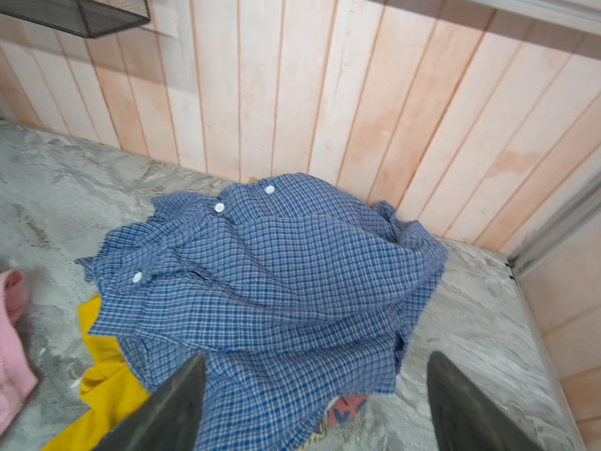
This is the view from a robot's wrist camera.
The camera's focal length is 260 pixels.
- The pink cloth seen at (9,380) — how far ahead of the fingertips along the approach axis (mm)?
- 125 millimeters
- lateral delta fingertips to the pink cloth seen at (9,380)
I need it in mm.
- 337 millimeters to the left
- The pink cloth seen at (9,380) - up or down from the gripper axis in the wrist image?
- down
